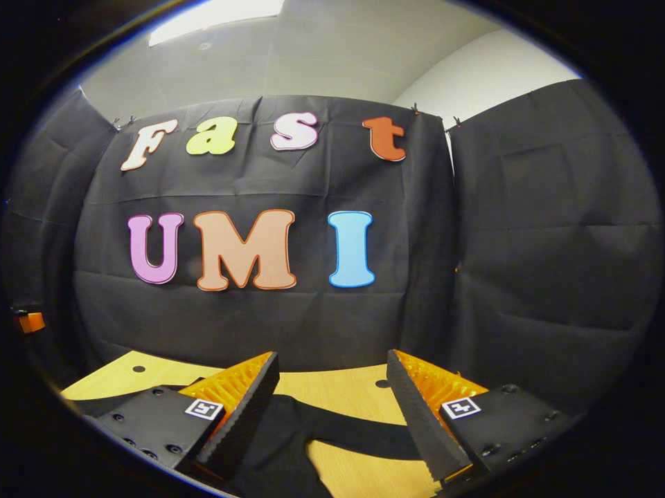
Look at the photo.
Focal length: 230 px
Tell me the distance between the surface at (455,117) and the garment seen at (279,436).
[A] 0.967 meters [B] 3.038 meters [C] 1.714 meters
[C]
What margin of depth does the counter seen at (334,391) have over the garment seen at (279,436)?
[A] 0.719 meters [B] 0.234 meters [C] 0.134 meters [D] 0.411 meters
[B]
between the surface at (355,106) and the surface at (502,234) which is further from camera
[A] the surface at (502,234) [B] the surface at (355,106)
[B]
i need the depth for the surface at (321,176)
[A] 0.538 meters [B] 1.233 meters [C] 0.815 meters
[C]
How much further from the lens than the surface at (327,246) is the surface at (455,117)?
[A] 0.088 meters [B] 0.361 meters [C] 0.178 meters [D] 0.044 meters
[C]
Where along the depth axis is the surface at (494,283), counting from the camera?
[A] 1.543 meters [B] 0.725 meters [C] 1.058 meters
[B]
